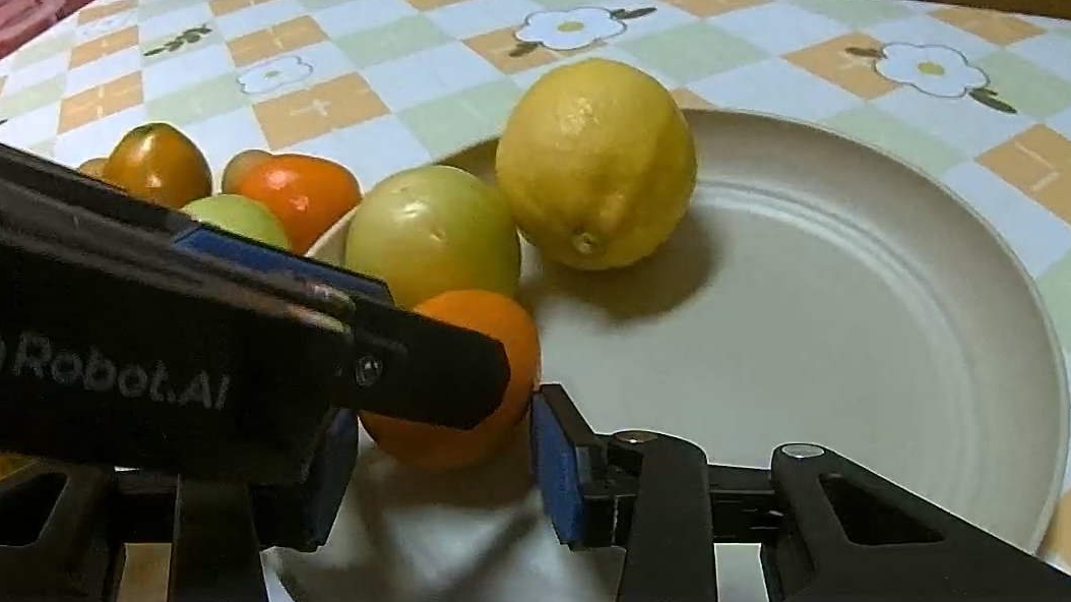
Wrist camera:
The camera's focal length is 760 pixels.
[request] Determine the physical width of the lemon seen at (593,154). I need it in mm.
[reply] 53mm
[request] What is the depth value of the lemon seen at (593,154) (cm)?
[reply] 18.5cm
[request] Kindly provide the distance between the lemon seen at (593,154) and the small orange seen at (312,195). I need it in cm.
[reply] 9.3cm
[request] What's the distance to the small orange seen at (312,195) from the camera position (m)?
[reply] 0.234m
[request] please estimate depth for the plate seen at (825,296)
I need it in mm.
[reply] 184mm
